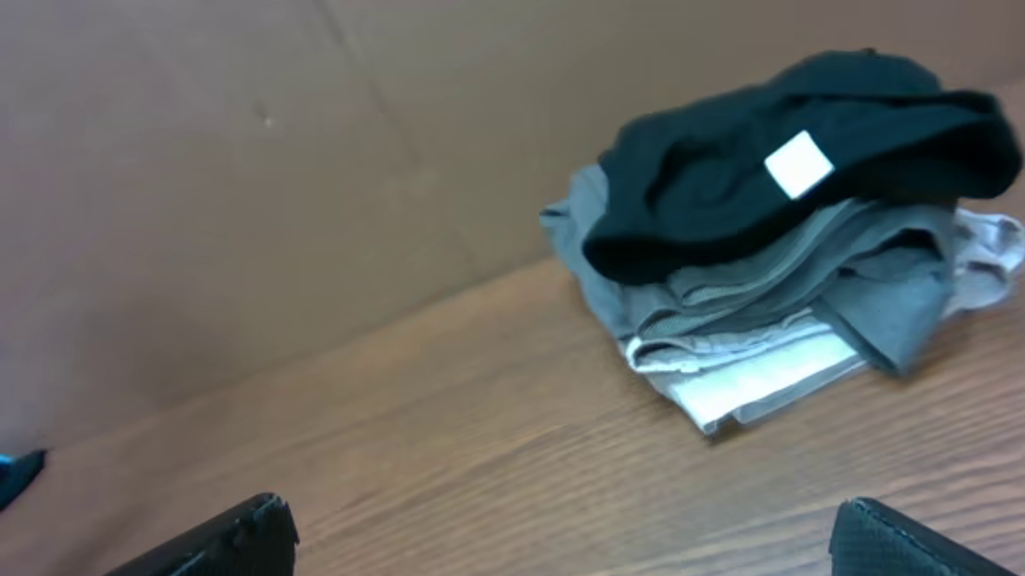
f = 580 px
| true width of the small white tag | 2.8 centimetres. |
